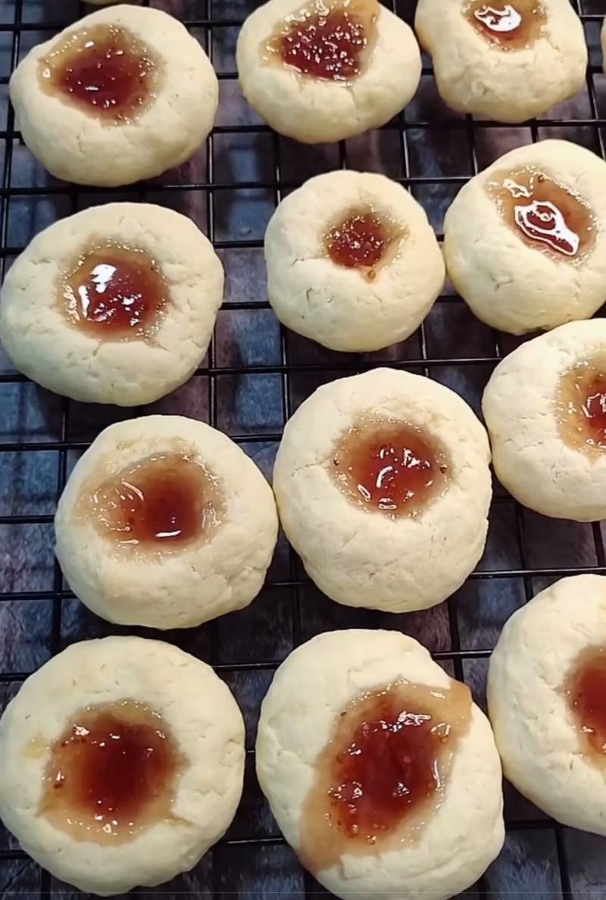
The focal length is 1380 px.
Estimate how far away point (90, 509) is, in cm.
28.6
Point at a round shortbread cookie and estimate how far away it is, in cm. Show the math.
Location: (385, 489)
Opposite edges: (367, 373), (404, 610)
Size in pixels = √((404 − 367)² + (610 − 373)²) = 240 px
Physical size ≈ 5.1 cm
Distance from the camera = focal length × physical size / size in pixels = 1380 × 5.1 / 240 = 29.3 cm
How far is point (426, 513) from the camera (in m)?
0.290
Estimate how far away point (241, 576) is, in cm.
29.0
